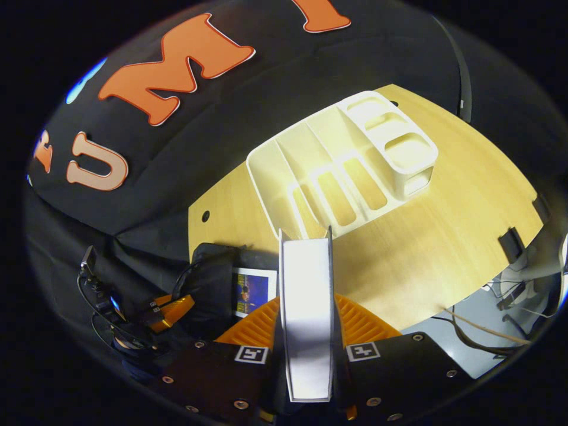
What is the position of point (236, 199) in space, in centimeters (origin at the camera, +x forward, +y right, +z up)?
(67.4, -17.3, 5.5)

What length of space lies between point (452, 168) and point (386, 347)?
48.4cm

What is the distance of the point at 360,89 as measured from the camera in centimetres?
50.3

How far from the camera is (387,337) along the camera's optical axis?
67 mm

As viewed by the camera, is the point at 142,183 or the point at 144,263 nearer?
the point at 142,183

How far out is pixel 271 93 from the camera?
0.456 meters

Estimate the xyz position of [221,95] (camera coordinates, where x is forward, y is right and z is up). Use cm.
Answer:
(41.0, -18.1, 36.7)

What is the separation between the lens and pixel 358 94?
308 millimetres

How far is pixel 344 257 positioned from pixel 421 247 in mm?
178

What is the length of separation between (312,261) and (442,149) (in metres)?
0.497

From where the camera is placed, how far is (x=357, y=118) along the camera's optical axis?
1.042 feet

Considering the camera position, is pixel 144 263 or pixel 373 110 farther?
pixel 144 263

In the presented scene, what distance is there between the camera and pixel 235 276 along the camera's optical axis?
0.467m

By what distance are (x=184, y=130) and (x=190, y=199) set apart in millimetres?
425

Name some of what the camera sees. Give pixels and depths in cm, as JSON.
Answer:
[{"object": "light wood tabletop", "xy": [442, 236], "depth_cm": 29.0}]

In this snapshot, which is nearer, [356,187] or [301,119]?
[356,187]

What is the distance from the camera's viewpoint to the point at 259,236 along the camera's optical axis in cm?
55.6

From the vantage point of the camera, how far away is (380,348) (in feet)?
0.178
